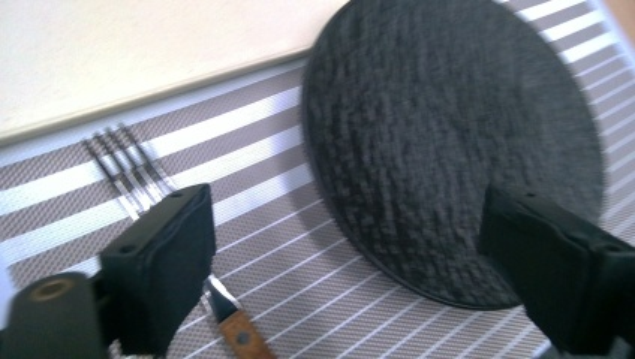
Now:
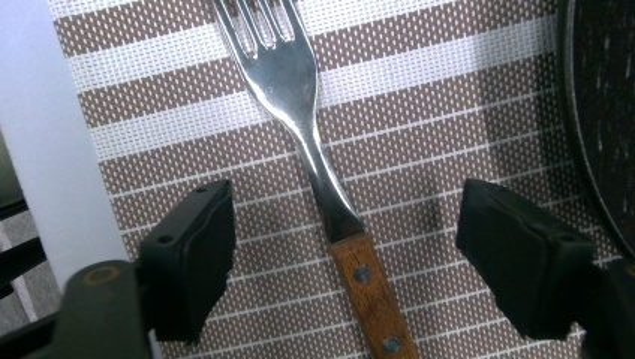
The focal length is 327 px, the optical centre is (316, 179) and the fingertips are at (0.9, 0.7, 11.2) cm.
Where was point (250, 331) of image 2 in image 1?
out of view
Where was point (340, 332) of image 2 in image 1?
out of view
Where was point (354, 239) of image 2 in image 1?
[234, 315]
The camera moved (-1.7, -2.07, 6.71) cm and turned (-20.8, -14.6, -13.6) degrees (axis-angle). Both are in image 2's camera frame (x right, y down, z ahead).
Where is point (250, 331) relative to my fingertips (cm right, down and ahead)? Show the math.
Same point in image 1: out of view, so can't triangulate
Depth: about 11.8 cm
Right of the camera = (x - centre x) * depth / focal length = (250 - 316) * 11.8 / 327 = -2.4 cm
Down from the camera = (y - centre y) * depth / focal length = (331 - 179) * 11.8 / 327 = 5.5 cm
Offset = (right, down, depth) - fingertips = (-2.4, 5.5, 11.8) - (0.9, 0.7, 11.2) = (-3.3, 4.8, 0.6) cm
Would the fingertips close on that exact spot? no
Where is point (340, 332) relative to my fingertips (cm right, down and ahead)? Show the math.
Same point in image 1: out of view, so can't triangulate
Depth: about 11.9 cm
Right of the camera = (x - centre x) * depth / focal length = (340 - 316) * 11.9 / 327 = 0.9 cm
Down from the camera = (y - centre y) * depth / focal length = (332 - 179) * 11.9 / 327 = 5.6 cm
Offset = (right, down, depth) - fingertips = (0.9, 5.6, 11.9) - (0.9, 0.7, 11.2) = (0.0, 4.9, 0.7) cm
Would the fingertips close on that exact spot? no
